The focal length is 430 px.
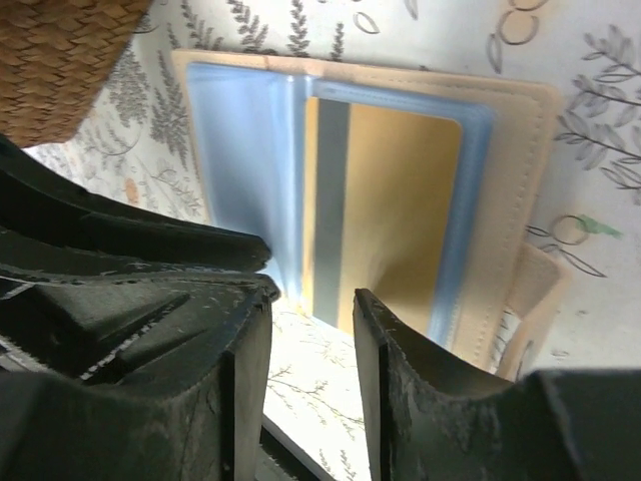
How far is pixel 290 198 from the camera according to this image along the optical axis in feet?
0.593

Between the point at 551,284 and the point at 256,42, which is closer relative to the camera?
the point at 551,284

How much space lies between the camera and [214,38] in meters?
0.186

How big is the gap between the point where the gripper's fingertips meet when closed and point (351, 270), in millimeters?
27

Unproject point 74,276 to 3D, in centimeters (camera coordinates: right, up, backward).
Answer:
(-7.9, -1.1, -13.7)

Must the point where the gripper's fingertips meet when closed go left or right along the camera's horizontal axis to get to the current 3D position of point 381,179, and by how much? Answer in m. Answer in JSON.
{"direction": "right", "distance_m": 0.023}

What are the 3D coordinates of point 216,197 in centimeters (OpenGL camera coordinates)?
(-5.3, 2.2, -22.1)

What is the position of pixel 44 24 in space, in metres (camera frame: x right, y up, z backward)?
(-0.125, 0.097, -0.193)

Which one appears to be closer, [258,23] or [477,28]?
[477,28]

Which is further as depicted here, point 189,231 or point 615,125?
point 189,231

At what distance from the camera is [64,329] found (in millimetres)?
154

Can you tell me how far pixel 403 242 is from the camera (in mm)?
148

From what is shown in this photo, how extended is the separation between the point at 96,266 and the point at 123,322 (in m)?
0.026

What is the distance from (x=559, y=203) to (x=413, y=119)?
0.154 ft

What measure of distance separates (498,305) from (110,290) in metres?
0.128

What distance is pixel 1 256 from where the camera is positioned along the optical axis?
127 mm

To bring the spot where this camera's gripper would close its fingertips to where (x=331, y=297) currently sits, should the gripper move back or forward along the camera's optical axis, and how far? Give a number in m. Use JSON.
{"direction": "forward", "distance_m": 0.035}

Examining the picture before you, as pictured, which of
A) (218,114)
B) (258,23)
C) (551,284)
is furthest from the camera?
(218,114)

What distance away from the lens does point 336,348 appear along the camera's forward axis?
19.5cm

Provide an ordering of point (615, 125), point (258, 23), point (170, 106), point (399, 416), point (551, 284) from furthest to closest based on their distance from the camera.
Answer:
point (170, 106) > point (258, 23) > point (551, 284) > point (615, 125) > point (399, 416)

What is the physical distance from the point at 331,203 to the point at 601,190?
0.089 meters

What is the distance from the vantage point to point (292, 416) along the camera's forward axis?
24.3 centimetres

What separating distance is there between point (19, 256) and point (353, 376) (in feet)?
0.446

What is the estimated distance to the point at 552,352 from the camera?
12.4 cm

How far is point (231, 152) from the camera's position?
7.90 inches

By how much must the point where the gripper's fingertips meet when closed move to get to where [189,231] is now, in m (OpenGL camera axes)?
(-0.052, 0.024, -0.031)

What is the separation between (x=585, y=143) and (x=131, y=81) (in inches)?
9.46
